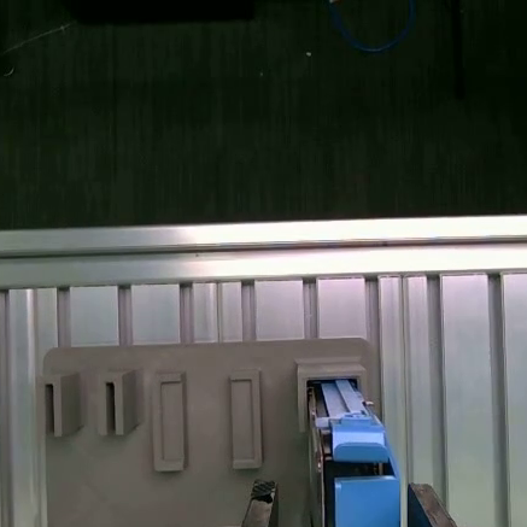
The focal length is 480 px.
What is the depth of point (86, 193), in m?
1.123
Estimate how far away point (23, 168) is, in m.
1.122
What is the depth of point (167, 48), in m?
1.124
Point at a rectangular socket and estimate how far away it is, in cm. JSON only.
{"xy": [246, 380], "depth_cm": 28.8}
